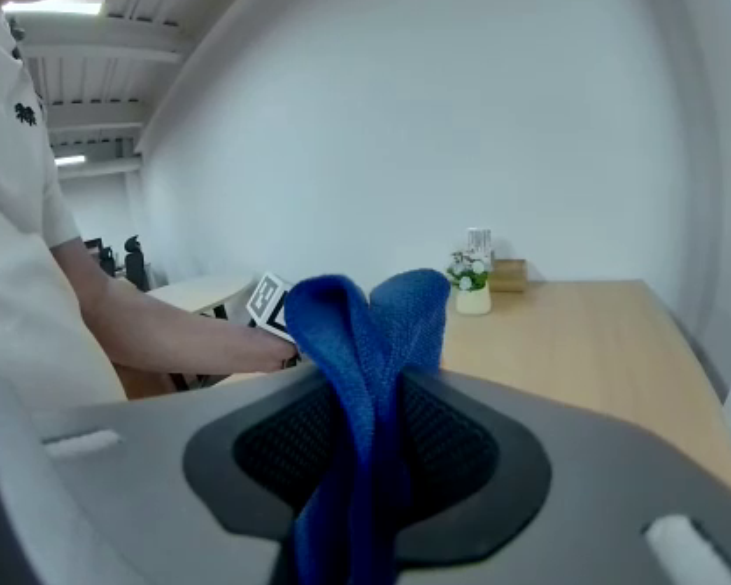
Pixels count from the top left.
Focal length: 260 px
(1) depth check: the bunched blue cloth seen at [365, 389] beyond point [463, 281]? (yes/no)
Solution: No.
(2) Would you say point [470, 158] lies more than 300 millimetres from where the camera is? (yes/no)
Solution: Yes.
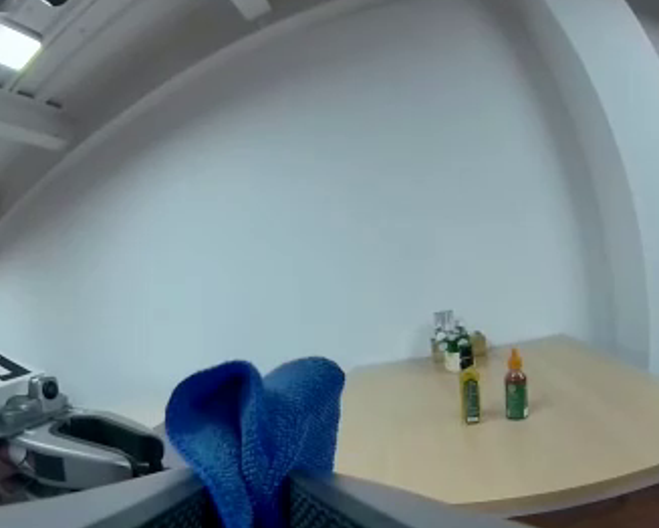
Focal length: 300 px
(3) depth check: the blue cloth seen at [246, 472] beyond the dark-capped yellow-green bottle seen at [470, 385]? (yes/no)
Solution: No.
(4) Would you say the shorter orange-capped bottle seen at [514, 381] lies more than 1000 millimetres from where the camera is? (yes/no)
Solution: No.
